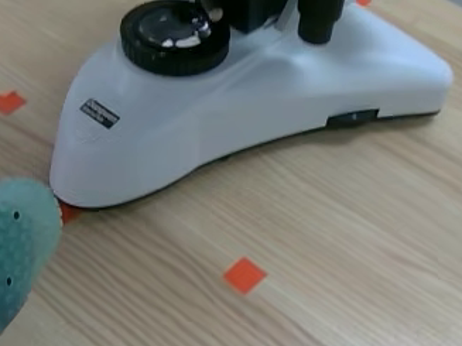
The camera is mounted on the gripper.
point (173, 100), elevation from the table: 6.9 centimetres
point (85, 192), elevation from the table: 2.4 centimetres
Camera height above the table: 29.4 centimetres
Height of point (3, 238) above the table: 20.6 centimetres
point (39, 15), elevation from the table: 0.0 centimetres
